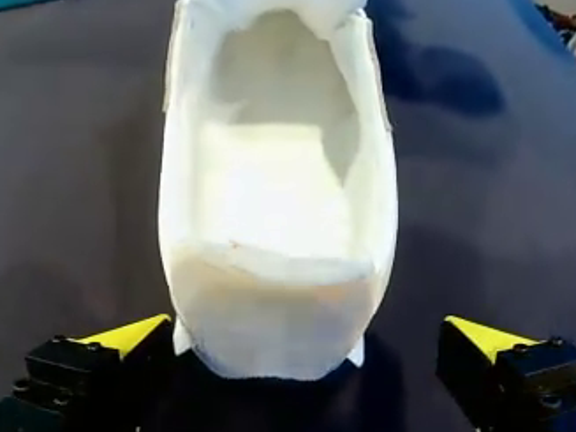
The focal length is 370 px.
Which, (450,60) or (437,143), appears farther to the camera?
(450,60)

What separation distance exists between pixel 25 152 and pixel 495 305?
332 millimetres

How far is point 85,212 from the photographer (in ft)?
0.671

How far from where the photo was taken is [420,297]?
0.199 metres

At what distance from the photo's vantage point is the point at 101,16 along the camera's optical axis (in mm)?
293

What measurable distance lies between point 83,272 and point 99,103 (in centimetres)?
12.9

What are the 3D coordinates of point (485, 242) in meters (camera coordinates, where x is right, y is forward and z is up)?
(0.128, 0.218, -0.019)

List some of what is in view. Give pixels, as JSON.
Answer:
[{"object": "shoe", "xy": [275, 164]}]

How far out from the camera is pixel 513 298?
201 mm

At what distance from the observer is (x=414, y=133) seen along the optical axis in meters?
0.254

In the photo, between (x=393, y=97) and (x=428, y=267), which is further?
(x=393, y=97)

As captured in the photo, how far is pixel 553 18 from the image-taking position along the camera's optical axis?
1832mm

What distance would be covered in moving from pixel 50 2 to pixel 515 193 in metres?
0.495

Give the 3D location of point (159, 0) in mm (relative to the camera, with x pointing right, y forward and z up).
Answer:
(-131, 308, 208)

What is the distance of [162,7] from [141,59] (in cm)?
8.0

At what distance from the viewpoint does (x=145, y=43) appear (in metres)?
0.276

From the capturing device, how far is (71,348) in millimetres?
70

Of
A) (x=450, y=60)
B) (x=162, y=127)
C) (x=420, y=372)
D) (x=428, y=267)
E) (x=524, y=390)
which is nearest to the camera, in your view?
(x=524, y=390)
